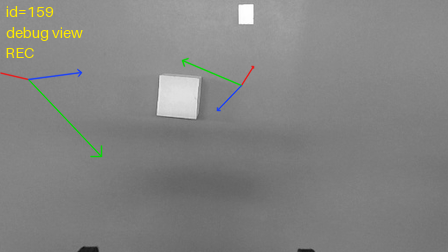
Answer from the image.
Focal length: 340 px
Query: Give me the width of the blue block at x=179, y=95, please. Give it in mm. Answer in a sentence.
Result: It's about 65 millimetres across.
